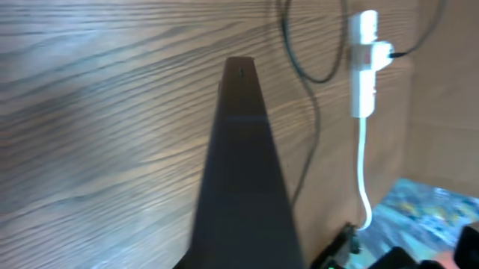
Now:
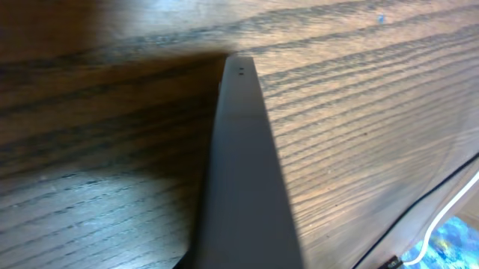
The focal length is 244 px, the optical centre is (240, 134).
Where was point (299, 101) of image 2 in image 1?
[116, 95]
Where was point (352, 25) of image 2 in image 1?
[125, 56]
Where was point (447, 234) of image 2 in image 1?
[405, 196]
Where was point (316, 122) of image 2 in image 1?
[138, 105]
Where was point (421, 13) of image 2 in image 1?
[172, 42]
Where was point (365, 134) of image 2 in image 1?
[187, 108]
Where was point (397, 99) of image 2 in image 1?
[197, 84]
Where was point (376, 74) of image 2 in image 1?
[164, 74]
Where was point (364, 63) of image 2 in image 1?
[149, 70]
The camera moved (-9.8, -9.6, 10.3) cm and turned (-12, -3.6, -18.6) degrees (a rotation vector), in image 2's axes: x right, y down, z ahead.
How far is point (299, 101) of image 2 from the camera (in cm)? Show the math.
Same point in image 1: (116, 95)
Lens distortion: small
Without the rotation = (116, 95) rotated by (12, 3.6, 18.6) degrees = (154, 5)
Disparity in x = 154 - 299 = -145 px
Pixels from centre = 154 - 240 = -86 px
Depth = (focal length × move right - pixels from centre × move ahead) / disparity = (244 × (-9.8) - (-86) × 10.3) / (-145) = (-2391.2 - (-885.8)) / (-145) = -1505.4 / (-145) = 10.4 cm
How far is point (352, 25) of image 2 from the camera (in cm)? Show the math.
Same point in image 1: (125, 56)
Lens distortion: small
Without the rotation = (125, 56) rotated by (12, 3.6, 18.6) degrees = (173, -36)
Disparity in x = 173 - 352 = -179 px
Pixels from centre = 173 - 240 = -67 px
Depth = (focal length × move right - pixels from centre × move ahead) / disparity = (244 × (-9.8) - (-67) × 10.3) / (-179) = (-2391.2 - (-690.1)) / (-179) = -1701.1 / (-179) = 9.5 cm
